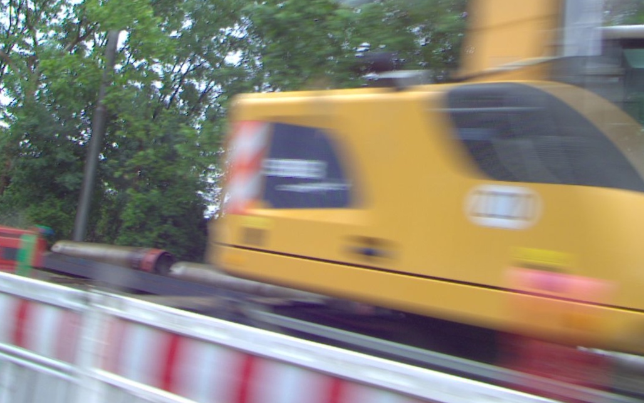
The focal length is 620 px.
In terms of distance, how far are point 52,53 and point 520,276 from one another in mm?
15938

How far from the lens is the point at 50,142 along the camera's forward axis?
16227 millimetres

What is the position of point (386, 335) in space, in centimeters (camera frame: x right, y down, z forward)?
(41, 83, 400)

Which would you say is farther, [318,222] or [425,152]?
[318,222]

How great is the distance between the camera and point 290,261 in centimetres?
349

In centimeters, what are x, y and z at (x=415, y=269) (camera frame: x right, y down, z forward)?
(45, 32, 307)

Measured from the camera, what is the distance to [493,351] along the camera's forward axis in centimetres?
361

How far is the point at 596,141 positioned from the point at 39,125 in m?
15.8

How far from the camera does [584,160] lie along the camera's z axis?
2799 mm

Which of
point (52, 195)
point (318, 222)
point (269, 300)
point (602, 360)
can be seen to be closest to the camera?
point (602, 360)

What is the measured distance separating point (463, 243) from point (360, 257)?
555mm

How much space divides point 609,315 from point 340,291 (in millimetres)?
1249

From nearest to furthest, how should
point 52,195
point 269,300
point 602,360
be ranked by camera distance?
point 602,360, point 269,300, point 52,195

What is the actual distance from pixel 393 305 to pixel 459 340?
0.76m

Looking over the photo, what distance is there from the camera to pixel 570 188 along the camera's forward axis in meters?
2.79

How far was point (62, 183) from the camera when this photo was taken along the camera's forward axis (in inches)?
630

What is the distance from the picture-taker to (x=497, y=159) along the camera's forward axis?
307 centimetres

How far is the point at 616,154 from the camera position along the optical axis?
3073 millimetres

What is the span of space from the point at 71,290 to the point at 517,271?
31.0 feet

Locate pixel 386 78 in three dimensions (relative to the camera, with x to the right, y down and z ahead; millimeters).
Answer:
(329, -618, 3308)

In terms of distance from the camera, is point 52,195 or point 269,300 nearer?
point 269,300

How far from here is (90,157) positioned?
1681 centimetres

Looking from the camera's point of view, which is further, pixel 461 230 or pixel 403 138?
pixel 403 138
